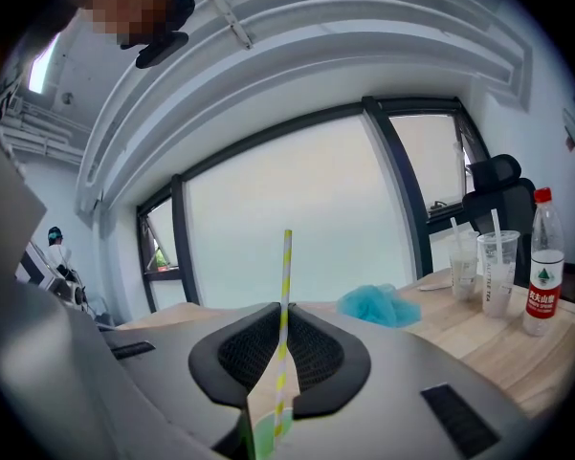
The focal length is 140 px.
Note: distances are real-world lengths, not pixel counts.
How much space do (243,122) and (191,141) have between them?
37.2cm

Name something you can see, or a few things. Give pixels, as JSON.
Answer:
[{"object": "green cup", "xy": [264, 434]}, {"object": "straw", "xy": [284, 301]}]

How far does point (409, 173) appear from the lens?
2.045ft

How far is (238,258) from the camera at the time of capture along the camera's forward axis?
97.6cm

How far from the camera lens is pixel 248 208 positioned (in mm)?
963

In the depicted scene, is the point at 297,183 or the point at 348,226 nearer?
the point at 348,226

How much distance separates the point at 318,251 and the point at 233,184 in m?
0.76

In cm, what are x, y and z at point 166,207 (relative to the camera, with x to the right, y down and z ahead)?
(-125.1, -23.9, 122.6)

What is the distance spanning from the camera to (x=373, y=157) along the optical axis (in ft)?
2.50

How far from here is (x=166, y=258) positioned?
1.29m

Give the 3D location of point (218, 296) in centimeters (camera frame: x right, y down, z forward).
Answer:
(-54.8, 53.5, 102.3)

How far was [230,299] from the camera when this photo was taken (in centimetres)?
99.5

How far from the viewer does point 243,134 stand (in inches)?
34.63

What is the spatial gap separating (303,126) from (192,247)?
4.195ft

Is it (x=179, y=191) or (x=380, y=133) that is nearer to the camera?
(x=380, y=133)

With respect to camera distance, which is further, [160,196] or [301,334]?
[160,196]

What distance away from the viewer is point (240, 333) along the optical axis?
6.5 centimetres

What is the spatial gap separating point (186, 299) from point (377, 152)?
1.88m
